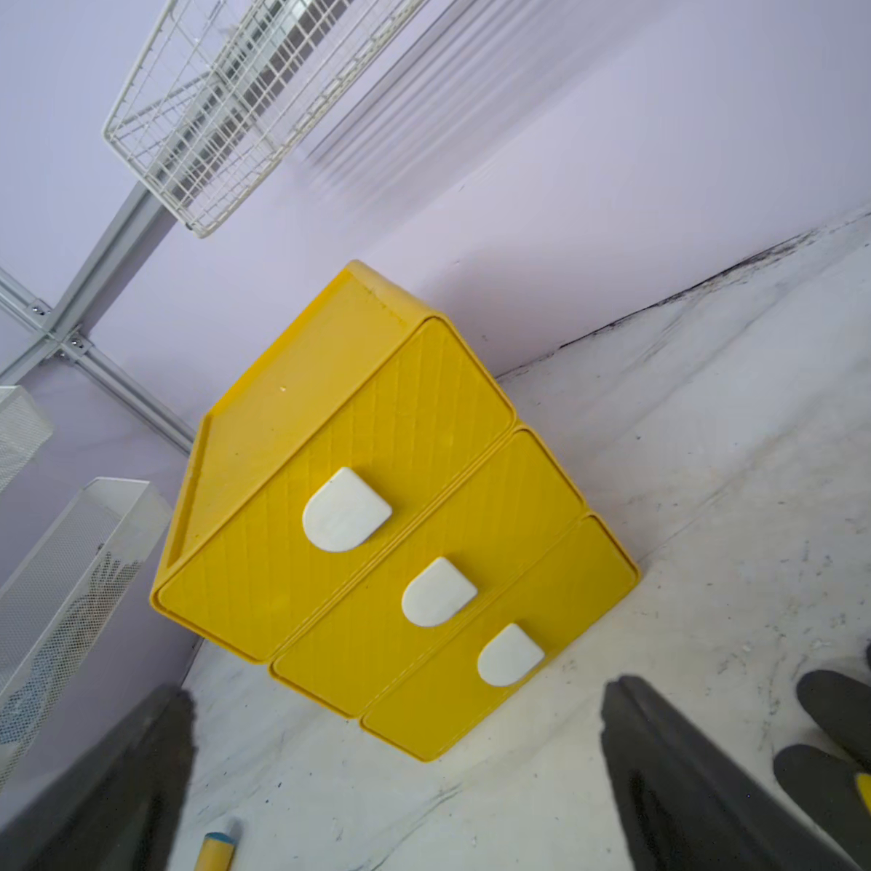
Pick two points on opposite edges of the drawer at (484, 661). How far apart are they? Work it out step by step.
Actual span ≈ 18.3 cm
Edges: (392, 744), (617, 544)
Apparent span = √((617 − 392)² + (744 − 544)²) = 301 px
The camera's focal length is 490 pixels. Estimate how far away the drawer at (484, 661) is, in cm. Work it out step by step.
Distance = focal length × actual span / apparent span = 490 × 18.3 / 301 = 29.8 cm
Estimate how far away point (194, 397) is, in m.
0.756
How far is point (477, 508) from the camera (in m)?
0.258
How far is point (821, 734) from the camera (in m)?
0.219
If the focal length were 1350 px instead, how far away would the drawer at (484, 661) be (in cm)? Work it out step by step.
Distance = focal length × actual span / apparent span = 1350 × 18.3 / 301 = 82.1 cm
